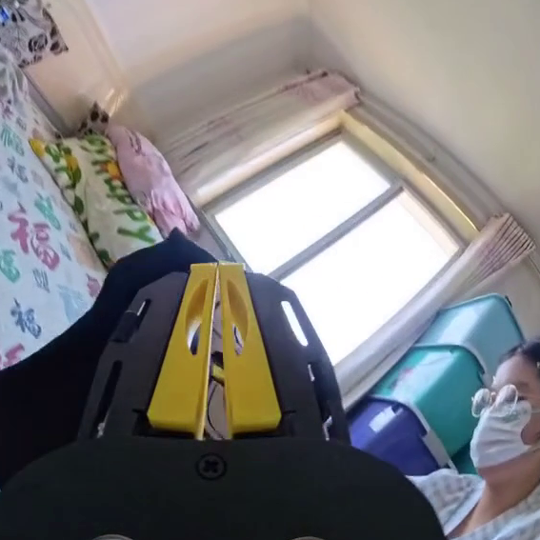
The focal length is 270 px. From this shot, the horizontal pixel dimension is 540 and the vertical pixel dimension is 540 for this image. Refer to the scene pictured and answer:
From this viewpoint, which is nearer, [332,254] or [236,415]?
[236,415]

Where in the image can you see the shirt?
[44,381]

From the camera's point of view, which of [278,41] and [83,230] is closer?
[83,230]

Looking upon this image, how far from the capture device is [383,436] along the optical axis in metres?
0.756

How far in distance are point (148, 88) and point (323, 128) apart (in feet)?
4.844

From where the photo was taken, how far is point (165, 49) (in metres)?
1.425

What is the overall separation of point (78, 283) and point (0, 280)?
337 millimetres

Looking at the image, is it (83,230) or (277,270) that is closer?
(83,230)

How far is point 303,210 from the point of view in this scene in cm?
197.7

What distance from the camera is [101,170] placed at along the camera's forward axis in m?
1.087

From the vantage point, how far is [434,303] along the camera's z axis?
131.4cm

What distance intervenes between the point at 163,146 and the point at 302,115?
1.120 m

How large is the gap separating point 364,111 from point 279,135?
0.874 metres

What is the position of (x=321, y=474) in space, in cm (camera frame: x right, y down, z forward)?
(1.3, 4.4, 4.8)

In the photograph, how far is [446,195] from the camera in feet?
5.726

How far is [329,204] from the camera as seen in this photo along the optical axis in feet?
6.555

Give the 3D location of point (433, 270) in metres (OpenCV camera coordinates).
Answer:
(1.207, 0.019, 1.787)

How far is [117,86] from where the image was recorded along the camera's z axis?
139.1 cm
